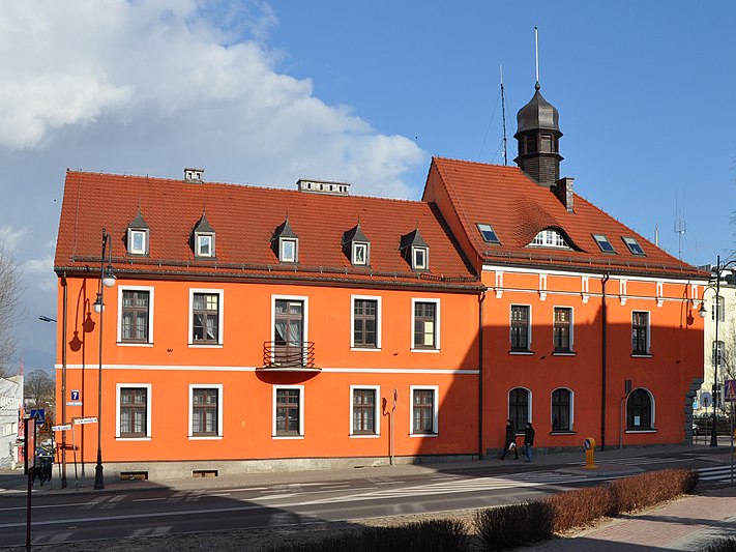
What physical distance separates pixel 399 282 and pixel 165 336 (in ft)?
31.4

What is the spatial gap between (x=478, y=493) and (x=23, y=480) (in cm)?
2293

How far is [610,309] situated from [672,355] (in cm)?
418

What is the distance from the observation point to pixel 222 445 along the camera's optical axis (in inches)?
1241

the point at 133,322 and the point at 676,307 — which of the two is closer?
the point at 133,322

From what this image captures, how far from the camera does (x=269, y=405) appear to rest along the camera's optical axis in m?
32.3

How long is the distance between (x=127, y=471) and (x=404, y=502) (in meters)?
12.9

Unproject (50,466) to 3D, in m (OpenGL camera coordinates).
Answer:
(-12.18, -7.30, -32.15)

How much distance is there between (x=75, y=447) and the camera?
29.2 metres

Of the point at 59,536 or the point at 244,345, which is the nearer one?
the point at 59,536

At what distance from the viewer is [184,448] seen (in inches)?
1225

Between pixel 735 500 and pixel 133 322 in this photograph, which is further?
pixel 133 322

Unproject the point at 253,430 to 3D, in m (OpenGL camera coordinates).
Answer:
(-4.39, -5.90, -31.96)

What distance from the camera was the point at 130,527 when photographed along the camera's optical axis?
1921 cm

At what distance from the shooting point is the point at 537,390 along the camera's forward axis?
36389 millimetres

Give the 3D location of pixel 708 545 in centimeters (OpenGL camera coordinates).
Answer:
(582, -460, -1417)

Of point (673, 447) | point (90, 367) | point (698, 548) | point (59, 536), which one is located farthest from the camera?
point (673, 447)

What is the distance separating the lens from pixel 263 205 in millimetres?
36075

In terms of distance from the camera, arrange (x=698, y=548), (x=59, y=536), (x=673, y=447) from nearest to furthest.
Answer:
(x=698, y=548), (x=59, y=536), (x=673, y=447)

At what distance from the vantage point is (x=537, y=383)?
36.4m

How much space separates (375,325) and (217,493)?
1074 centimetres

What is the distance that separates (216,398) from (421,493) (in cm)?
1094

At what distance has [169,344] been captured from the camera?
31.3 metres
